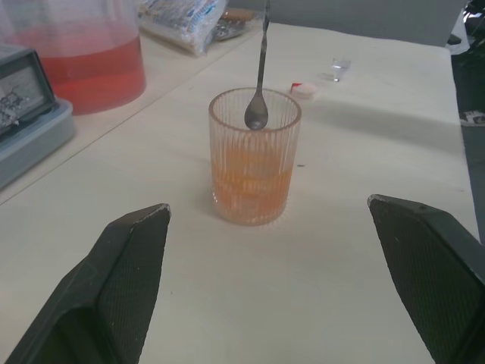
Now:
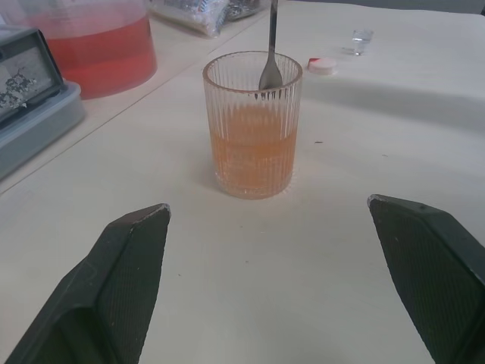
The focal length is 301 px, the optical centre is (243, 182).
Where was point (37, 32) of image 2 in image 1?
[33, 52]
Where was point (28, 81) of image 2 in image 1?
[21, 99]
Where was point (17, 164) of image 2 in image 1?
[7, 180]
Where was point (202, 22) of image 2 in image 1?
[190, 42]
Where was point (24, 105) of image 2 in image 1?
[16, 123]
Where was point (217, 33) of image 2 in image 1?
[205, 53]
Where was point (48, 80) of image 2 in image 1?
[41, 97]
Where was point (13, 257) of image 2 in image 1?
[6, 275]
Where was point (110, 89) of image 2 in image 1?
[100, 106]
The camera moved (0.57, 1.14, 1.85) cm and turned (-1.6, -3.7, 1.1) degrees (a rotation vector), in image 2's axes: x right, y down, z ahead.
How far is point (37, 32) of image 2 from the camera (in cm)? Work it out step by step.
In image 1: (33, 52)
Lens distortion: too large to triangulate
Estimated depth ≈ 28.9 cm
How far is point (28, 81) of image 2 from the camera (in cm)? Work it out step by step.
In image 1: (21, 99)
Lens distortion: too large to triangulate
Estimated depth ≈ 29.1 cm
